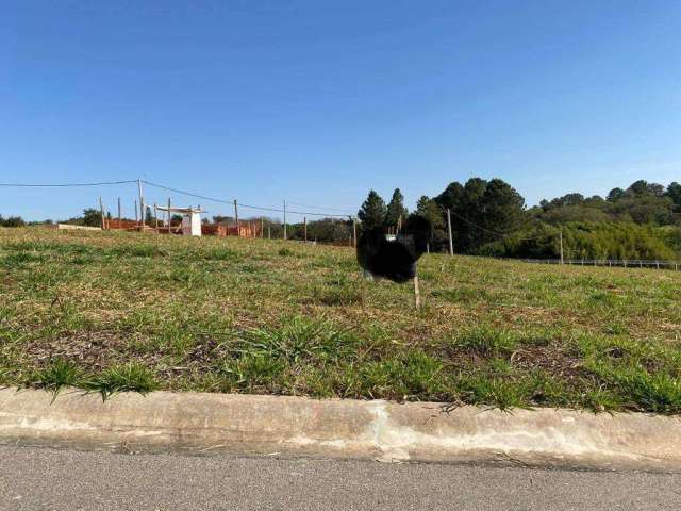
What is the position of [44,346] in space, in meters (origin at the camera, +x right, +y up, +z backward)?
(-2.19, -0.67, -3.69)

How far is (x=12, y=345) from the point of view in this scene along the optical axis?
3.65 m

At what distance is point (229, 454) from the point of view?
2.58 meters

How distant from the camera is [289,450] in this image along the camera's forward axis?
263cm

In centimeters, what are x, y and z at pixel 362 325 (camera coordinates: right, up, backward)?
(20, -63, -449)

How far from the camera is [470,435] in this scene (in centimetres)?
273

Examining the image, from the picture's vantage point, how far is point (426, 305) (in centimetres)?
555

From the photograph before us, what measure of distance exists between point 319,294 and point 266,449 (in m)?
3.28

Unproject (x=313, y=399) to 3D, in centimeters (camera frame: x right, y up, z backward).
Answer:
(-16, -87, -301)

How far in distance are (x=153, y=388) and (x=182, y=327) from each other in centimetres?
113

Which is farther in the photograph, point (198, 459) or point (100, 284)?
point (100, 284)

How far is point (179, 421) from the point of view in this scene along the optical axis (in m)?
2.83

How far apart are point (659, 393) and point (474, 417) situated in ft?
3.93

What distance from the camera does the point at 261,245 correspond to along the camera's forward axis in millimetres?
14891

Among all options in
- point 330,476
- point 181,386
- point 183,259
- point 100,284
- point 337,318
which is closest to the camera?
point 330,476

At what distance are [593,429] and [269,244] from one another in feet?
45.8

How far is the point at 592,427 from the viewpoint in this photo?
279 cm

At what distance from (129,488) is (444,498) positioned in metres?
1.42

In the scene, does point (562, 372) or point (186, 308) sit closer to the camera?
point (562, 372)

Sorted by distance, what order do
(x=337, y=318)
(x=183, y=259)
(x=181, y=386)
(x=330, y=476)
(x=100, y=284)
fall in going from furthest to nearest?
(x=183, y=259)
(x=100, y=284)
(x=337, y=318)
(x=181, y=386)
(x=330, y=476)

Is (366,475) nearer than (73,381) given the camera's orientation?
Yes

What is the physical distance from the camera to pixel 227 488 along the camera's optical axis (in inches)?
89.1

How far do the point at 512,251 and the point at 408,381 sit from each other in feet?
215
